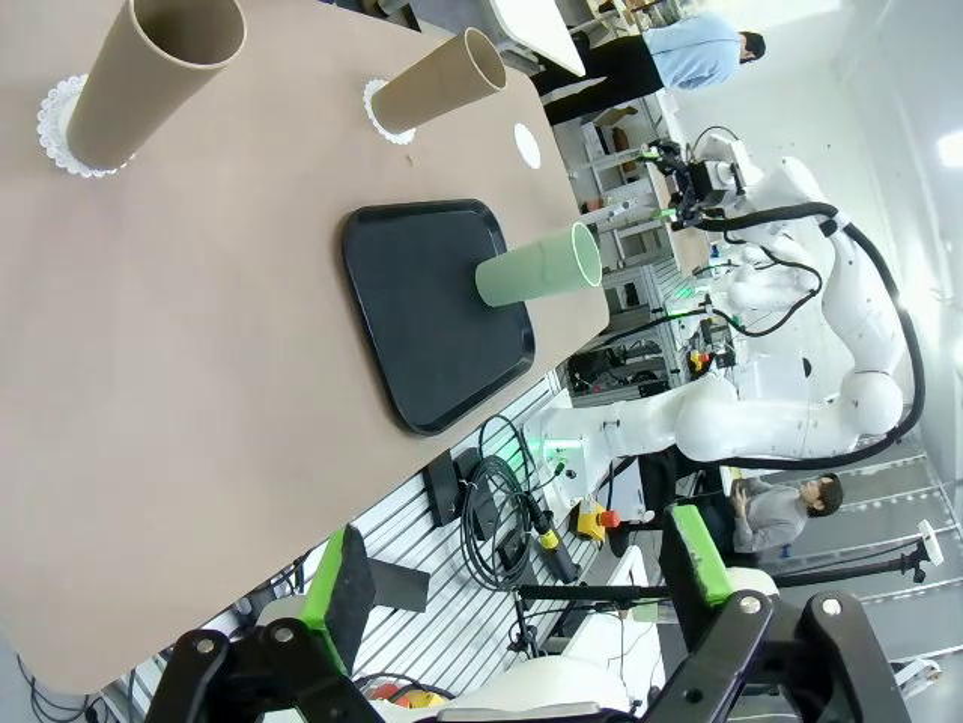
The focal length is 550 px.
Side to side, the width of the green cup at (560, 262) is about 7 cm.
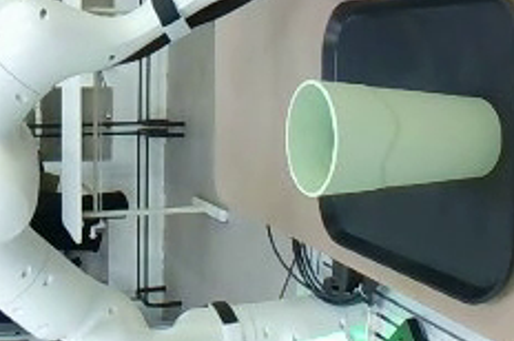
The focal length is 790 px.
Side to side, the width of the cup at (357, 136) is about 7 cm.
